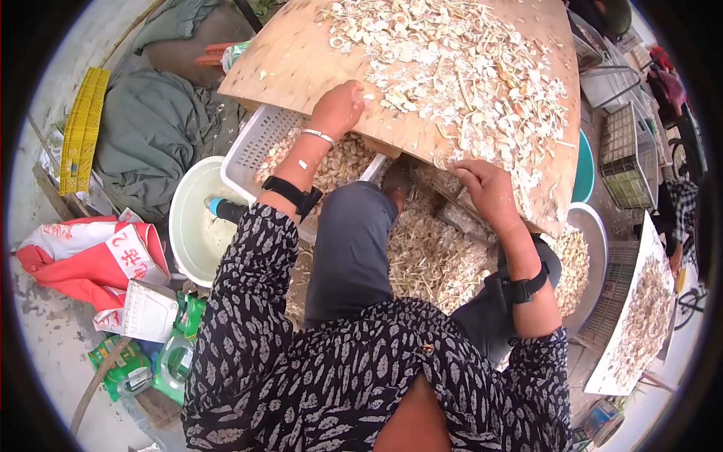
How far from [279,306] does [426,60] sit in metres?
0.519

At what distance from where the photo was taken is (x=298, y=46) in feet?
1.330

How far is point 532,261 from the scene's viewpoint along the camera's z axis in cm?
26.4

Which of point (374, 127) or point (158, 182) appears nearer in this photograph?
point (374, 127)

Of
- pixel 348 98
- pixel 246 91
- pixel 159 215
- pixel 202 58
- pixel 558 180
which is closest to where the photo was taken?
pixel 348 98

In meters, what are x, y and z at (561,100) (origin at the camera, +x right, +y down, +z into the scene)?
(0.501, -0.327, 0.340)

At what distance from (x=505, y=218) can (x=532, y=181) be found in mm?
185

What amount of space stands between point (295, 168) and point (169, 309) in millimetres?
751

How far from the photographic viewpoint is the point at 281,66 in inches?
16.10

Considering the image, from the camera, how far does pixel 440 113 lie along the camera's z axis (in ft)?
1.235

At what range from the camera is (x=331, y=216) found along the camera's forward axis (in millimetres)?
368

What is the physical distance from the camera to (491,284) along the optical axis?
0.330m

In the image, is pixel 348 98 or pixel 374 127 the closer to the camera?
pixel 348 98

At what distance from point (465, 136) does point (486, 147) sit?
4.5 cm

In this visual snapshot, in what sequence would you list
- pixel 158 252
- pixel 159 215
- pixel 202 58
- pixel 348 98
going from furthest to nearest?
pixel 159 215 → pixel 158 252 → pixel 202 58 → pixel 348 98

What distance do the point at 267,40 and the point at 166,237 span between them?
0.895 meters

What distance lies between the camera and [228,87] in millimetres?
419

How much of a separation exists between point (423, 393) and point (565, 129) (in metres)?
0.612

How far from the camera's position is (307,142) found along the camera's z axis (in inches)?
11.85

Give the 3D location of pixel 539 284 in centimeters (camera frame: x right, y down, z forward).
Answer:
(25.7, 7.8, 25.6)

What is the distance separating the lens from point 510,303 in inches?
12.02

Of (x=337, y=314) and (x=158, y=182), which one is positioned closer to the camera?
(x=337, y=314)

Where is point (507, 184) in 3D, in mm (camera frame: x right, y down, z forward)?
(205, -65, 275)
